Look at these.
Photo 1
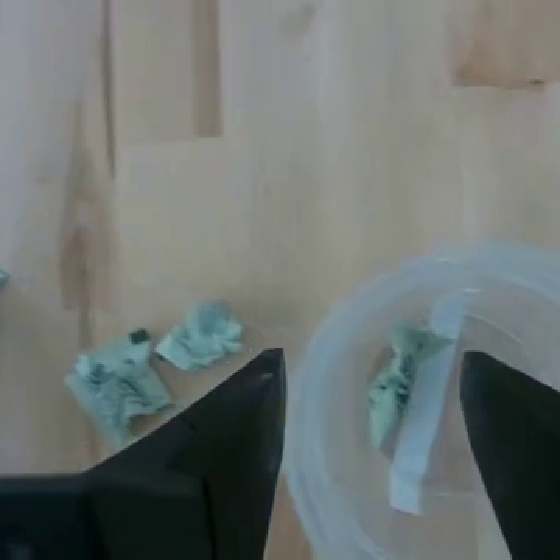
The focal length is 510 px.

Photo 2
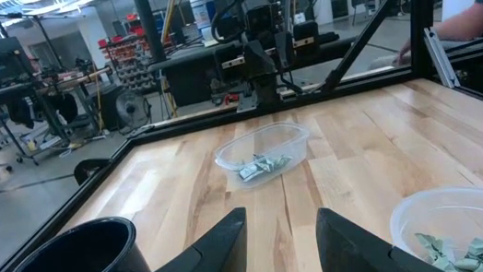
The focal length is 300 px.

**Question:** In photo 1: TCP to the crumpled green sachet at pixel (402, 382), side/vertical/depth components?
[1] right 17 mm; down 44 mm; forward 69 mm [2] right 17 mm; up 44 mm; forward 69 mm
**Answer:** 1

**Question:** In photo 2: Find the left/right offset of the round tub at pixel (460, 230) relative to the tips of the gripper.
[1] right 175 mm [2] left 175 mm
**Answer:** 1

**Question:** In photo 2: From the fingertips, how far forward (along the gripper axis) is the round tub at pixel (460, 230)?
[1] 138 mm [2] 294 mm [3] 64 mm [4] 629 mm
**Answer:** 1

